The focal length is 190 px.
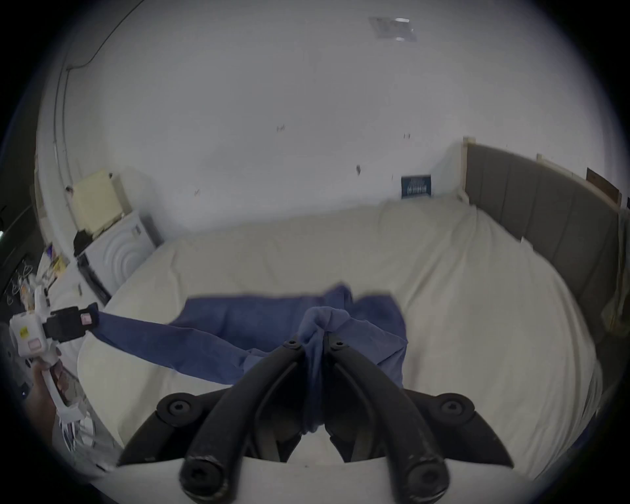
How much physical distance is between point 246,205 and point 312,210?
1.306 feet

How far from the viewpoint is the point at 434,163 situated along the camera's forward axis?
2.613 ft

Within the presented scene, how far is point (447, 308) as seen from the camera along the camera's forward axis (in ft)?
1.004

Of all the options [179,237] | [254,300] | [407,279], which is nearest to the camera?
[407,279]

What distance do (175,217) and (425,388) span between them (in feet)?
5.260

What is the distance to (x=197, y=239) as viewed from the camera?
0.941 m

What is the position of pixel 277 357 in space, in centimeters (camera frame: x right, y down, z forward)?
(-1.8, 5.0, 7.9)

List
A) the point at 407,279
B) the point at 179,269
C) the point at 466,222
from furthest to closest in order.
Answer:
the point at 179,269 > the point at 466,222 > the point at 407,279

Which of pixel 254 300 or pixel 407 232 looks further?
pixel 407 232

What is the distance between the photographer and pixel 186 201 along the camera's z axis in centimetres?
105.4

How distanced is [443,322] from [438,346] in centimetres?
5.2

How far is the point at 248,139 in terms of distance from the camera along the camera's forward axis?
32.56 inches

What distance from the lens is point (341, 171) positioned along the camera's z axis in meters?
0.896

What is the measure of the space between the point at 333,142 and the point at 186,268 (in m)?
0.894

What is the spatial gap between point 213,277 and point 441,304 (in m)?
0.664

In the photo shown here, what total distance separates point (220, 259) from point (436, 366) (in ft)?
2.443

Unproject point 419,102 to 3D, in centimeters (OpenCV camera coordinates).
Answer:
(52.0, -74.8, 63.1)

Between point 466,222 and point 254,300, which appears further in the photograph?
point 466,222

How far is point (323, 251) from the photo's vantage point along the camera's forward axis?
577mm

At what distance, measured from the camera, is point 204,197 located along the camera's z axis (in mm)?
1031

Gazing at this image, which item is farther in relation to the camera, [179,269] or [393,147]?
[393,147]

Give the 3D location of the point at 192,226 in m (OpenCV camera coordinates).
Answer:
(-0.889, -0.186, 1.165)

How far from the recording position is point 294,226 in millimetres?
780
